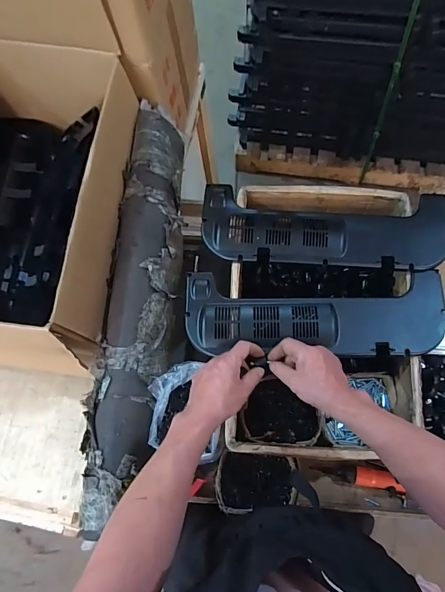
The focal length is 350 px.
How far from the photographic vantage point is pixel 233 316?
2.113 ft

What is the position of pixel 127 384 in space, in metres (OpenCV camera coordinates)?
(-0.169, 0.168, 0.629)

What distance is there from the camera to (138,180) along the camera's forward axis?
77.1 cm

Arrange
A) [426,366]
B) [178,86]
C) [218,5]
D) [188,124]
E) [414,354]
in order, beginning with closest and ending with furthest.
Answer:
1. [414,354]
2. [426,366]
3. [178,86]
4. [188,124]
5. [218,5]

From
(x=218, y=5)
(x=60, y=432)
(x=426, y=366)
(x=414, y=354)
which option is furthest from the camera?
(x=218, y=5)

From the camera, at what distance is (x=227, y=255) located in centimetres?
70.3

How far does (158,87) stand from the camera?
0.840 metres

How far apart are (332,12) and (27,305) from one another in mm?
1213

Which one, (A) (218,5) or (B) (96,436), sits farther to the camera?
(A) (218,5)

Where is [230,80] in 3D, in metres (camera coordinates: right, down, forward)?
(0.060, -1.077, 2.049)

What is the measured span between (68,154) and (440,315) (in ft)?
2.784

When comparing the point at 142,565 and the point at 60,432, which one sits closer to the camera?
the point at 142,565

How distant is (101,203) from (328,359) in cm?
50.3

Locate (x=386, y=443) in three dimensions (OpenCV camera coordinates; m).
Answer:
(0.219, 0.199, 0.425)

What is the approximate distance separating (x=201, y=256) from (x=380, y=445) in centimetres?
66.7

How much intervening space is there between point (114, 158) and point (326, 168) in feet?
4.031

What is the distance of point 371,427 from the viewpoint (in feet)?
1.442

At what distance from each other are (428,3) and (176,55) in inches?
29.09

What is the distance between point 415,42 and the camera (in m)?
1.184

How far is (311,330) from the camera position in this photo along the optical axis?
0.617 meters

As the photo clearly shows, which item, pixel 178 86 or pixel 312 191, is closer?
pixel 312 191

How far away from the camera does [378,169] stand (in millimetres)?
1688

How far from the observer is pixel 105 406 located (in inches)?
24.45
